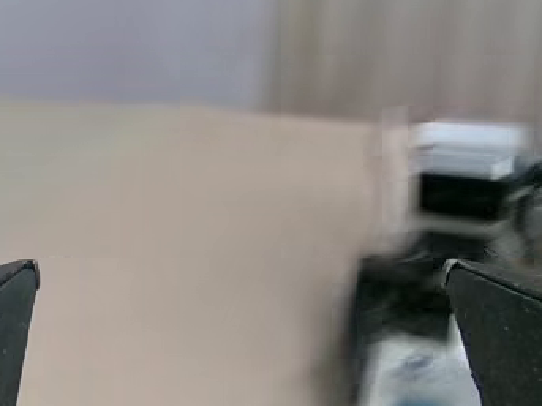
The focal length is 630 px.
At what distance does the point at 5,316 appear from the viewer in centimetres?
8.3

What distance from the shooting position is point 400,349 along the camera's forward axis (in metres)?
0.278

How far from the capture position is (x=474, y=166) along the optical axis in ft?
0.946

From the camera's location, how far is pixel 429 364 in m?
0.268

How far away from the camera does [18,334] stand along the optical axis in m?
0.089

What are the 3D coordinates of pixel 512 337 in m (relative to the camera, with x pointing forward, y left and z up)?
(0.089, -0.032, -0.018)

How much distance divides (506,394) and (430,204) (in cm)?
22.5

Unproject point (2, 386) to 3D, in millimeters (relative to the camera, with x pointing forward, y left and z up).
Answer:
(80, 37, -25)

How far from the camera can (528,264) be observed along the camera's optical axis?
38.6 cm

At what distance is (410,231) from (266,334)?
3.70 inches

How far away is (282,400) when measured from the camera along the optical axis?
294mm

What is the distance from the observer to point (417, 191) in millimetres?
304

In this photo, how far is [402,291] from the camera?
1.029 ft

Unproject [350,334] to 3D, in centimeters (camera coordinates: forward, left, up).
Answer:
(29.3, -3.6, -6.1)
